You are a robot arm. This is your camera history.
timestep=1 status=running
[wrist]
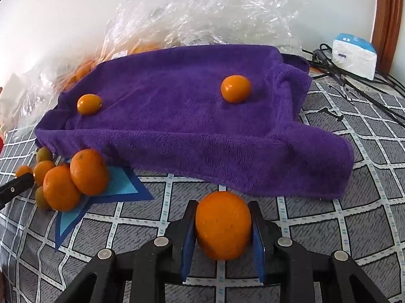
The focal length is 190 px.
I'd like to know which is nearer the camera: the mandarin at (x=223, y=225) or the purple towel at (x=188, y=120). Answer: the mandarin
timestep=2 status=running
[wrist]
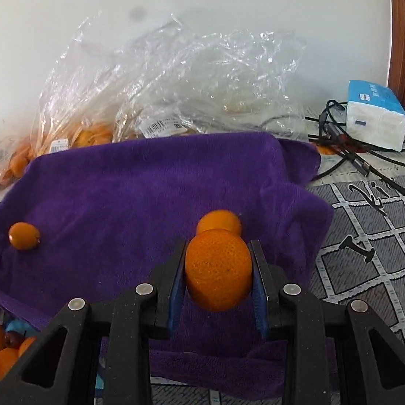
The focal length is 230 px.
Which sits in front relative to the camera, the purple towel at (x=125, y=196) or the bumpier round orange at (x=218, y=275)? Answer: the bumpier round orange
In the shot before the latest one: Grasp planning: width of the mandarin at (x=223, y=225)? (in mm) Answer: 29 mm
